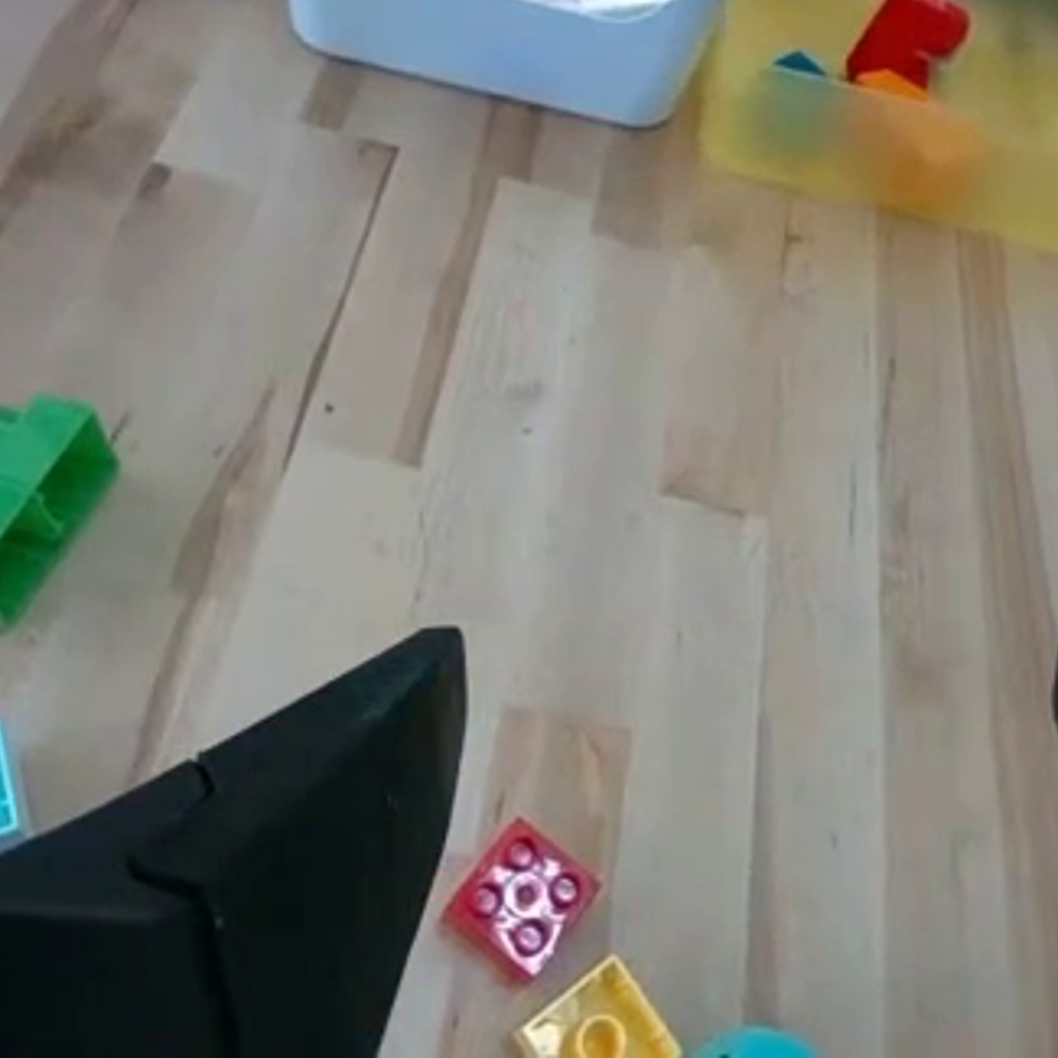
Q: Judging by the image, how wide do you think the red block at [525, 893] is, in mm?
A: Roughly 30 mm.
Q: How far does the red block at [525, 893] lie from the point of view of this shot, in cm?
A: Estimated at 29.7 cm.
